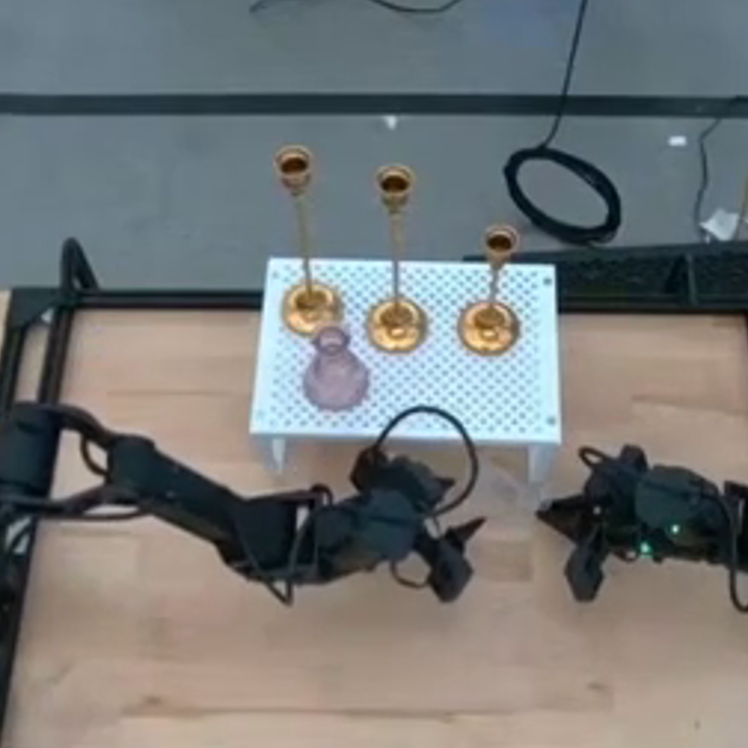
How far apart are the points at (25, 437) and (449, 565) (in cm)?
41.9
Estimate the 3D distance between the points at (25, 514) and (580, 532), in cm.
54.8
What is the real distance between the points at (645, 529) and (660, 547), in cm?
2.4
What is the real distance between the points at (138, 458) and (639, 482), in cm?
50.5
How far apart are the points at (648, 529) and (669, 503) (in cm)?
7.9
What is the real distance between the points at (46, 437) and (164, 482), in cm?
9.7
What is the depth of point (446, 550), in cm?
93.9
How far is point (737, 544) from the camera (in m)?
0.90
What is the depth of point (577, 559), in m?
0.95
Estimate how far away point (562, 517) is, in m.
1.01
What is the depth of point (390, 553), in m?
0.95
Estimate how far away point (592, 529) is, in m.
0.99
